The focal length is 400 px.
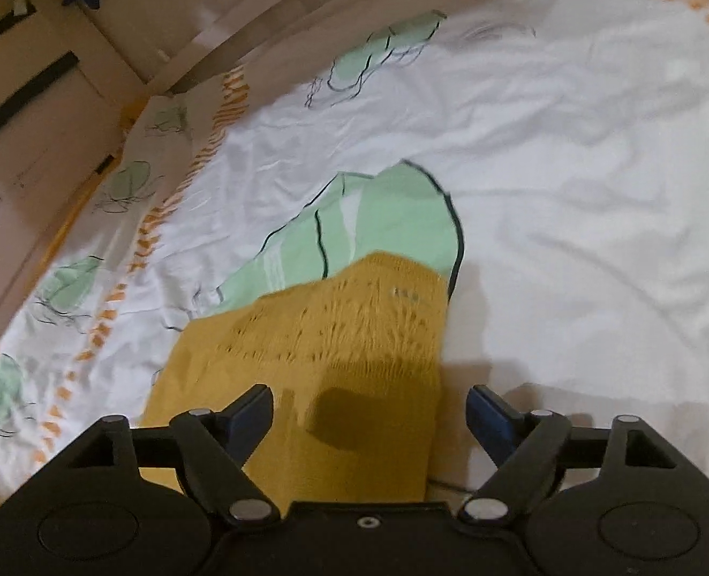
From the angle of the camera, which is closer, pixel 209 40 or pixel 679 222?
pixel 679 222

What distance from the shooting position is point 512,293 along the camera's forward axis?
0.178 meters

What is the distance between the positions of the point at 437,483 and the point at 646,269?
0.129 m

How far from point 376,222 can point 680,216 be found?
0.592 feet

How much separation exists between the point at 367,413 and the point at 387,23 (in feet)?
2.524

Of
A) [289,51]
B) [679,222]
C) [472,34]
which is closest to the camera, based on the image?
[679,222]

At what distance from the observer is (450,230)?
21.8cm

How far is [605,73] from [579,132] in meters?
0.093

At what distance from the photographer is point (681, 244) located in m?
0.134

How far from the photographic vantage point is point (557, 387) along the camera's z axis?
13.9 cm

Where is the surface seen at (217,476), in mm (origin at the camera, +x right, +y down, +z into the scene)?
(-25, 34, 63)

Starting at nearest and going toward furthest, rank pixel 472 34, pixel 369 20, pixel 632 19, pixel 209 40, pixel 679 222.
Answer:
pixel 679 222 < pixel 632 19 < pixel 472 34 < pixel 369 20 < pixel 209 40

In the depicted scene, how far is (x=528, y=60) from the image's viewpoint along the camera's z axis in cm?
29.7

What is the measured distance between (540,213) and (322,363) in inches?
5.24

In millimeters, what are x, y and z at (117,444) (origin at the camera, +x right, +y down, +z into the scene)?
(-50, 32, 68)

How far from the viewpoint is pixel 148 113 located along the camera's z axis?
94.2 cm

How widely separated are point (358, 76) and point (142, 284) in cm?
42.8

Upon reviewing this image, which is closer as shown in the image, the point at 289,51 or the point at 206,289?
the point at 206,289

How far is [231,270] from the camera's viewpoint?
0.376 m

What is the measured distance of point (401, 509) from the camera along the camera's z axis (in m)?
0.060

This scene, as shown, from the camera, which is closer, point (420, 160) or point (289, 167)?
point (420, 160)

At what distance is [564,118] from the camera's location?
221 millimetres

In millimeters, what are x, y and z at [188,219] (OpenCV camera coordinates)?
(-241, -100, 540)
